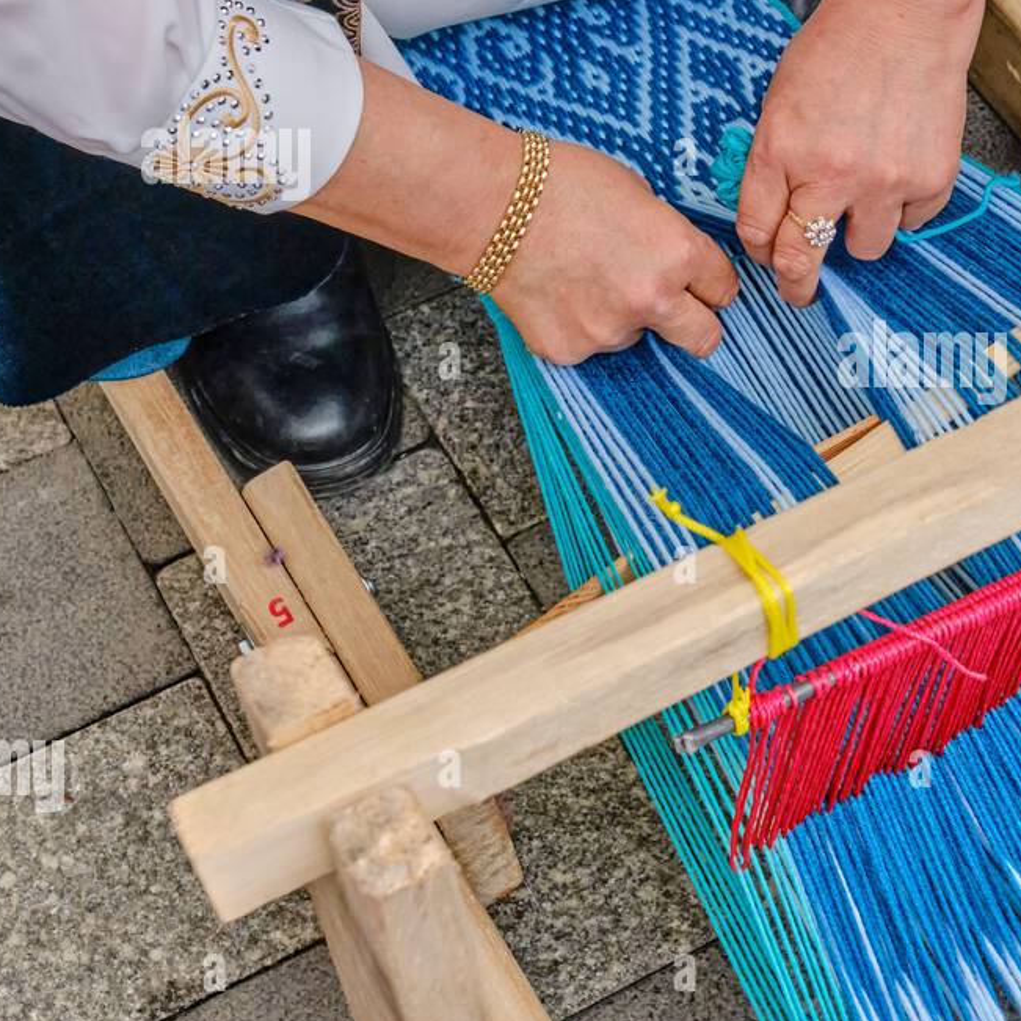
- bigger of the gold bracelet and the wooden peg at (370,654): The wooden peg.
- the black leather boot at (301,385) width across: 9 centimetres.
